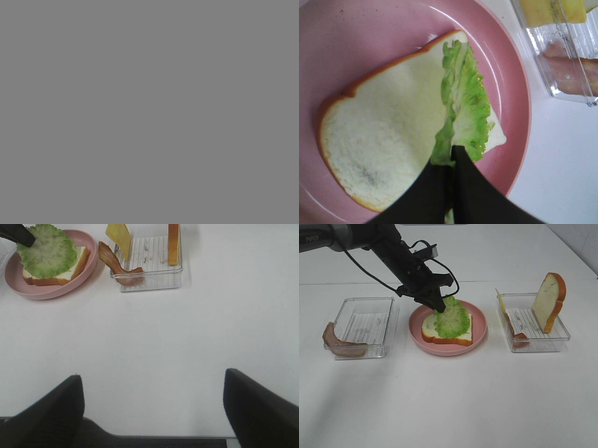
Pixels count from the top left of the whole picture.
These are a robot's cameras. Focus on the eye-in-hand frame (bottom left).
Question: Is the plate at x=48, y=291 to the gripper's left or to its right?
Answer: Left

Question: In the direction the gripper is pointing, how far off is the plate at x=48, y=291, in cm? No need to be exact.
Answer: 34 centimetres

